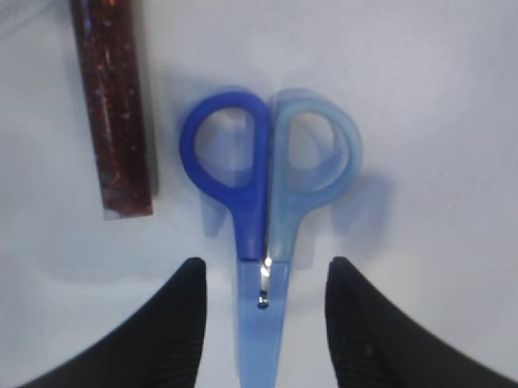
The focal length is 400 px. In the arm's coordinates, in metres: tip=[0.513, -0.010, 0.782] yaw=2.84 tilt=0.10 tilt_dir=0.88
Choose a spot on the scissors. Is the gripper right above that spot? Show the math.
Scissors: pixel (266, 234)
Spot straight below the gripper: (267, 262)
Error right in the picture ~ 0.000 m
Error up in the picture ~ 0.010 m
Picture right, in the arm's axes = (cos(yaw), sin(yaw)) = (cos(2.84), sin(2.84)) = (-0.955, 0.297)
Picture up, in the arm's axes = (-sin(yaw), cos(yaw)) = (-0.297, -0.955)
Move = error right * picture right + error up * picture up = 0.000 * (-0.955, 0.297) + 0.010 * (-0.297, -0.955) = (-0.003, -0.010) m
Target = tip + move = (0.513, -0.010) + (-0.003, -0.010) = (0.510, -0.020) m
Length of the move = sqrt((-0.003)**2 + (-0.010)**2) = 0.010 m
Lined up (within 0.02 m)? 0.010 < 0.02, so yes
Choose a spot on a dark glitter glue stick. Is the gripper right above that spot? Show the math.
Dark glitter glue stick: pixel (113, 104)
Spot straight below the gripper: (267, 262)
Error right in the picture ~ -0.041 m
Error up in the picture ~ 0.053 m
Picture right, in the arm's axes = (cos(yaw), sin(yaw)) = (cos(2.84), sin(2.84)) = (-0.955, 0.297)
Picture up, in the arm's axes = (-sin(yaw), cos(yaw)) = (-0.297, -0.955)
Move = error right * picture right + error up * picture up = -0.041 * (-0.955, 0.297) + 0.053 * (-0.297, -0.955) = (0.023, -0.063) m
Target = tip + move = (0.513, -0.010) + (0.023, -0.063) = (0.536, -0.073) m
Length of the move = sqrt(0.023**2 + (-0.063)**2) = 0.067 m
Lined up (within 0.02 m)? 0.067 >= 0.02, so no
